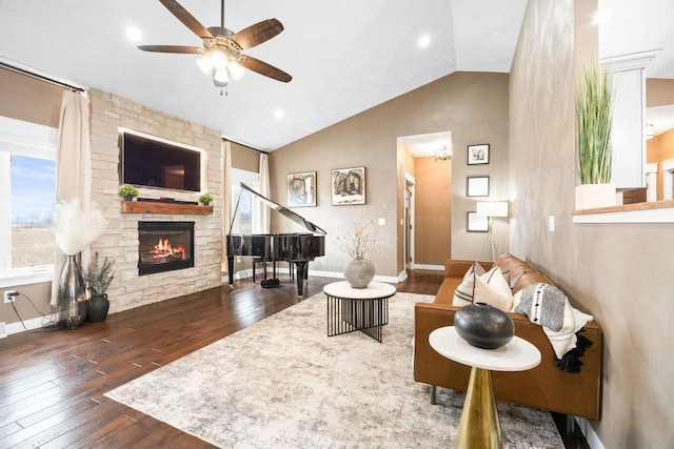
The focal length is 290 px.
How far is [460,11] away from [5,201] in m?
5.63

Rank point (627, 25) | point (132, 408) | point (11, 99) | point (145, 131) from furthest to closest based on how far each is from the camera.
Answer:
point (145, 131) → point (11, 99) → point (627, 25) → point (132, 408)

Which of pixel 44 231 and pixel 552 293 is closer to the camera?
pixel 552 293

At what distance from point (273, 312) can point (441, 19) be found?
4399mm

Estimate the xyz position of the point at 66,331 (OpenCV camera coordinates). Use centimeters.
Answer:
(-291, 116, 313)

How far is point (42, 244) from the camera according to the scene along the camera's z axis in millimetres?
3404

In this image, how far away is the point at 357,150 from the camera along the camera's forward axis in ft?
19.7

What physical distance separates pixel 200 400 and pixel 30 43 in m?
3.75

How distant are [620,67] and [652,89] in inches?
54.5

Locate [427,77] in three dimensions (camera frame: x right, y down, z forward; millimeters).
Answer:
(1614, -2642, 5219)

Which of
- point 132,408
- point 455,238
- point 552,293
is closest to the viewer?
point 552,293

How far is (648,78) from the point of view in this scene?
286cm

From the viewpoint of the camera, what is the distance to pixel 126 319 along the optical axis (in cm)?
354

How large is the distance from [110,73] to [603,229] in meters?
4.83

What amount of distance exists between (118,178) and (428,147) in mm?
5738

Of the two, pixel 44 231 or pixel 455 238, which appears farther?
pixel 455 238

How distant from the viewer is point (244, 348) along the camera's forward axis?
8.86 ft

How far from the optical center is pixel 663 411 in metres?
0.99

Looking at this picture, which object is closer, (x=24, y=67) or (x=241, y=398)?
(x=241, y=398)

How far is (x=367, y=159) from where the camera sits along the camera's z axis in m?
5.93

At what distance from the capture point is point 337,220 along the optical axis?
20.4 ft

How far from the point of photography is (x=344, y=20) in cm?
350

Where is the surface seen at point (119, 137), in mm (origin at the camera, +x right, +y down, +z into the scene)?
(-2950, -1186, 3949)
